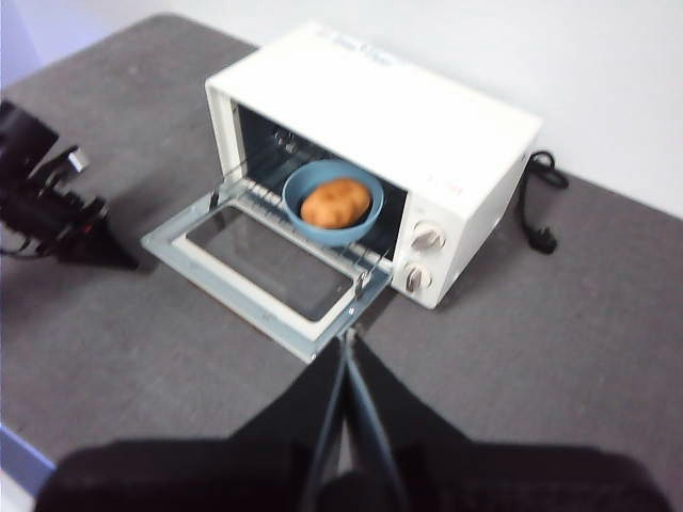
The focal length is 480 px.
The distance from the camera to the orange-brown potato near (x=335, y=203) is 0.55 m.
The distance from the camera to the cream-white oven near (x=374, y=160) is 0.51 m.
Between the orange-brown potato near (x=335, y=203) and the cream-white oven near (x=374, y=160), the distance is 0.07 m.
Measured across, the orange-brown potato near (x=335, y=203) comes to 0.08 m.
